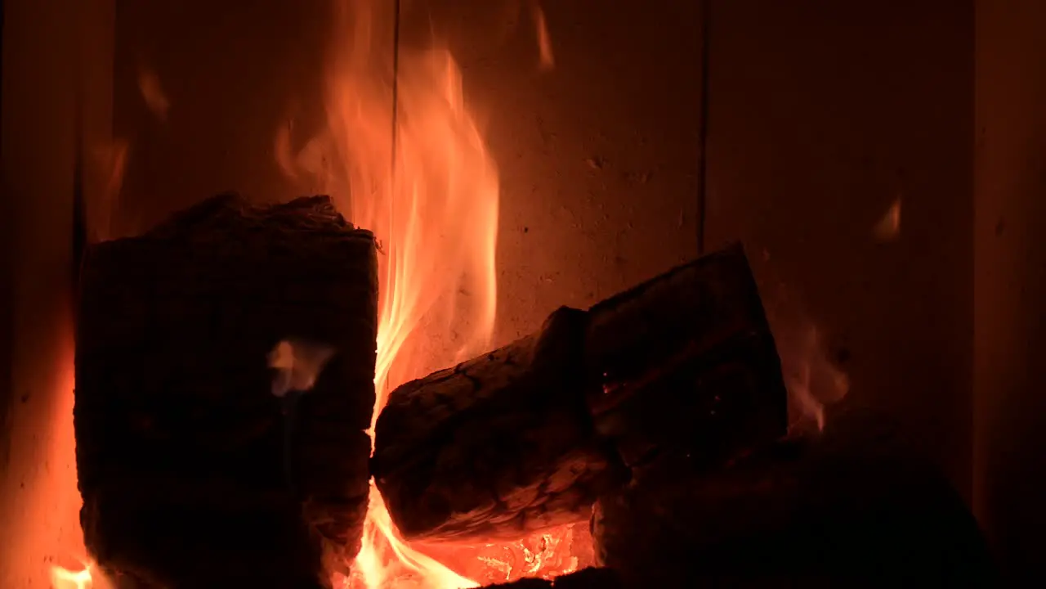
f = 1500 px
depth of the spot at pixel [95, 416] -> 79.5 centimeters
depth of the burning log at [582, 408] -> 82.2 centimeters
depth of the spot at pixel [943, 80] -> 100.9 centimeters
